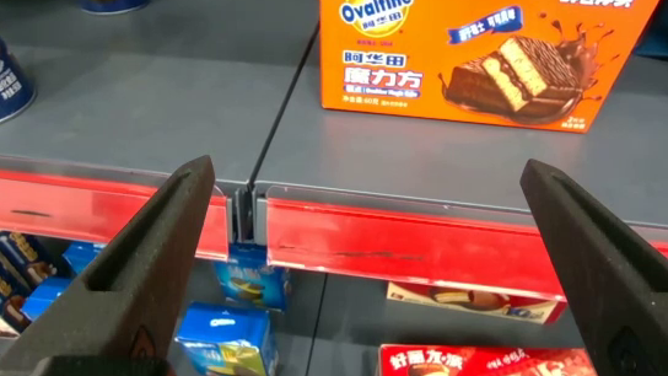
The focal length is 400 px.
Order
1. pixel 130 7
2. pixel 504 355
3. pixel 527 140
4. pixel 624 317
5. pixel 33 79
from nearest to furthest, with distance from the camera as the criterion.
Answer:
1. pixel 624 317
2. pixel 527 140
3. pixel 33 79
4. pixel 130 7
5. pixel 504 355

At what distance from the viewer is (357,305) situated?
67.0cm

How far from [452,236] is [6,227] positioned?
285mm

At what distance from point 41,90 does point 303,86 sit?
0.665 ft

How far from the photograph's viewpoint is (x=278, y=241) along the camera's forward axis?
0.246 metres

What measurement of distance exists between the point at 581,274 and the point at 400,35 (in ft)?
0.655

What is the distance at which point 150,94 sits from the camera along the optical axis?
1.019 ft

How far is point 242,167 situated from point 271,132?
0.141ft

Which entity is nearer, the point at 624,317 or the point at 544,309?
the point at 624,317

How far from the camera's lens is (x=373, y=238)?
0.236 meters

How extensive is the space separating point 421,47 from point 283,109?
0.358ft

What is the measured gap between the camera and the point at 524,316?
25.19 inches

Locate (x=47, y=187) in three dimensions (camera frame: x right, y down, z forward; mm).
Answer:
(-177, 0, 250)

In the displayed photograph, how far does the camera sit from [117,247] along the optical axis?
3.28 inches

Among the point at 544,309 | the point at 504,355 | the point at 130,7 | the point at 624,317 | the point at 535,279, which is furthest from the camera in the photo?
the point at 544,309

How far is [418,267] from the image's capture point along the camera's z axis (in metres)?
0.241

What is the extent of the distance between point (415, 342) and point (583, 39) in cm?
51.4

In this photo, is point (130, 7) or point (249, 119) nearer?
point (249, 119)

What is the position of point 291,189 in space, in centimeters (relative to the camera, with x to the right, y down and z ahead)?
(-2.5, 0.1, 23.8)

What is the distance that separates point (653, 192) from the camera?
236mm

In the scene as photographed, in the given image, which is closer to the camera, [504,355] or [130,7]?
[130,7]

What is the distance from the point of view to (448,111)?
0.922 feet

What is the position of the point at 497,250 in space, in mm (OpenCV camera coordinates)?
(93, 35, 227)
